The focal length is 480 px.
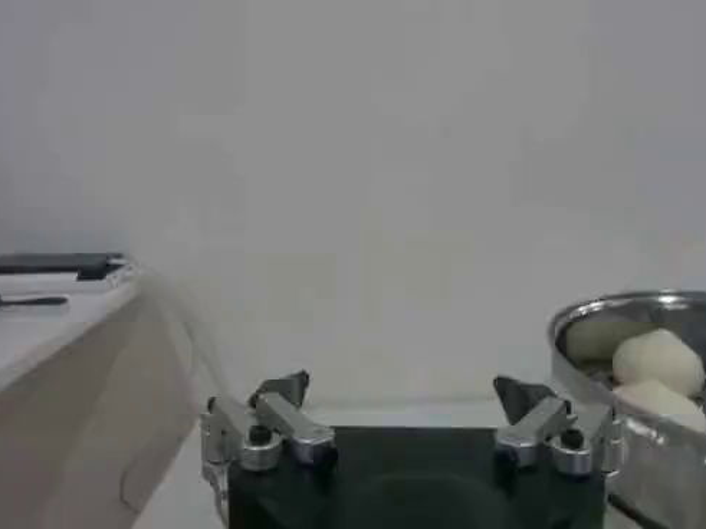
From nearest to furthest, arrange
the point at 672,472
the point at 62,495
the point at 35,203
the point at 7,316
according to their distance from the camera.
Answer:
1. the point at 672,472
2. the point at 7,316
3. the point at 35,203
4. the point at 62,495

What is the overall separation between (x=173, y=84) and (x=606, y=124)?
567mm

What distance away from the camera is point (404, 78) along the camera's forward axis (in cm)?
60.7

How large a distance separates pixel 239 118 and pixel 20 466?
2.109 feet

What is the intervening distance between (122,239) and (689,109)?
778mm

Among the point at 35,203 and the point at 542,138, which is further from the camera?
the point at 35,203

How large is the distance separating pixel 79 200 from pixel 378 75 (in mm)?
437

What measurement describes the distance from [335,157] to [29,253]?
44.7 centimetres

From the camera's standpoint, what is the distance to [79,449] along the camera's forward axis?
75.5 centimetres

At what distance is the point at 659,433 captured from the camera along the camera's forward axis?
258 millimetres

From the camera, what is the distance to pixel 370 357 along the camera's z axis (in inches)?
27.38

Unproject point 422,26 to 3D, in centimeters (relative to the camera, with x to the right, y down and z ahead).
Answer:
(8.7, -29.9, 59.0)

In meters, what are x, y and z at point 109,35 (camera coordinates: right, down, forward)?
(-0.307, -0.291, 0.615)

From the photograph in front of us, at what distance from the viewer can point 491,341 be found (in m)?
0.681

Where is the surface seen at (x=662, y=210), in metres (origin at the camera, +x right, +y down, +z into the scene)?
(0.424, -0.074, 0.623)

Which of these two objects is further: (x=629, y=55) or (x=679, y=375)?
(x=629, y=55)

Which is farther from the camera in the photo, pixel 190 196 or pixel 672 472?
pixel 190 196

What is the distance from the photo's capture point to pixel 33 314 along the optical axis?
0.534 meters

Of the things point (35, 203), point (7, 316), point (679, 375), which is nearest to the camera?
point (679, 375)

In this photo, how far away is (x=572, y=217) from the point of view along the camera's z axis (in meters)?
0.634

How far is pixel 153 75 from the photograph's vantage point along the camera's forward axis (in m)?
0.623

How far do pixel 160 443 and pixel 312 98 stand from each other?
56.5cm

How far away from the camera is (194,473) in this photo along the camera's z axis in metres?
0.584
